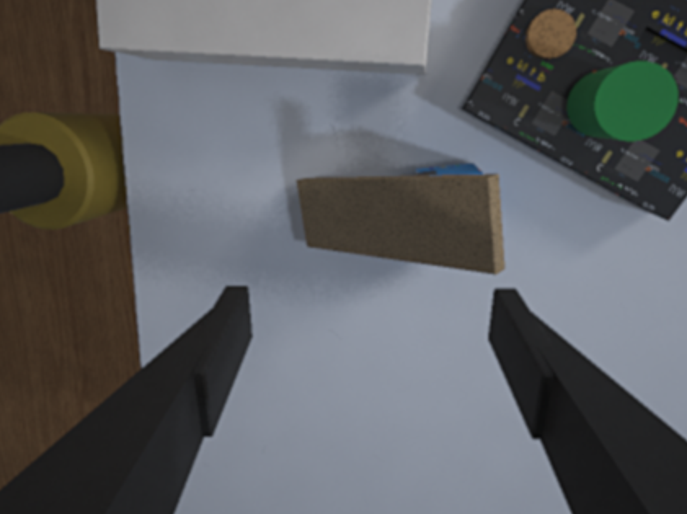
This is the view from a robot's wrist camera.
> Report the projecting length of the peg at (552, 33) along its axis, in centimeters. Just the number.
0.8
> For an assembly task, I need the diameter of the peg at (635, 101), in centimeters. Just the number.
4.0
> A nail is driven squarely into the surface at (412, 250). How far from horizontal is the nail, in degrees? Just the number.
54
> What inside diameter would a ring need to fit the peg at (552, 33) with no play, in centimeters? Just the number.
2.6
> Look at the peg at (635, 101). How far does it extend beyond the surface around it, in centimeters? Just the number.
4.8
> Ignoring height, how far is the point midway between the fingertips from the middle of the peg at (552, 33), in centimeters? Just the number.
13.2
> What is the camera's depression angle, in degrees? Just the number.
70
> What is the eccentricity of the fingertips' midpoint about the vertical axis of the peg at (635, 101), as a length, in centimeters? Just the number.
13.4
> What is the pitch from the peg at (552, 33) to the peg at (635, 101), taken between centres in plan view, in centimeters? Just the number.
5.3
